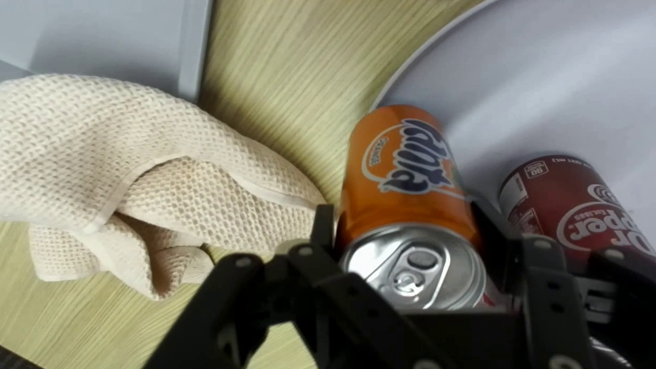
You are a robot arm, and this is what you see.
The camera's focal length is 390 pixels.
**20 cm: is pixel (x=278, y=359) farther than that from the camera? Reply YES or NO.**
YES.

**So how far away from us is pixel (x=2, y=86) in this picture?**
About 21.6 cm.

**Work out how far the orange Fanta can @ (x=404, y=170) is from the camera's viewpoint.**
About 15.0 cm.

**Find how much deeper pixel (x=75, y=12) is than pixel (x=384, y=227) in this image.**
About 10.5 cm.

